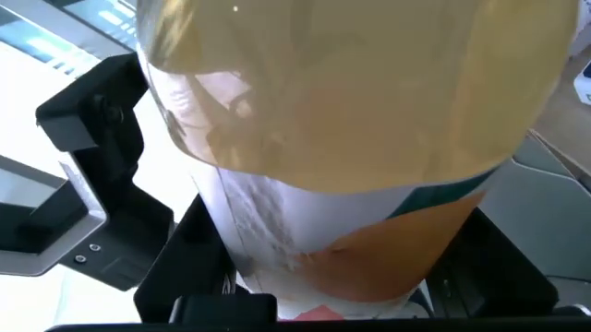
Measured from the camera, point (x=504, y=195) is 122.2 centimetres away.
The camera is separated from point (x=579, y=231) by 97.9 centimetres.
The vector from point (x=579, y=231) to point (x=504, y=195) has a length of 26.9 centimetres.
